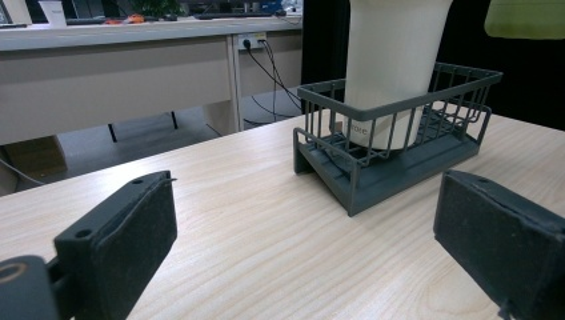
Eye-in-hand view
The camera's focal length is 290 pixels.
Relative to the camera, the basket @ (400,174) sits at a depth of 31 cm.
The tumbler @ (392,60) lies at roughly 25 cm from the camera.
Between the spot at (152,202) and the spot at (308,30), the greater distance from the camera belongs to the spot at (308,30).
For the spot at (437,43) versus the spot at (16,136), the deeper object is the spot at (16,136).
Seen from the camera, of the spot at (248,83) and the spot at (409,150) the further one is the spot at (248,83).
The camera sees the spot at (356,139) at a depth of 30 cm.
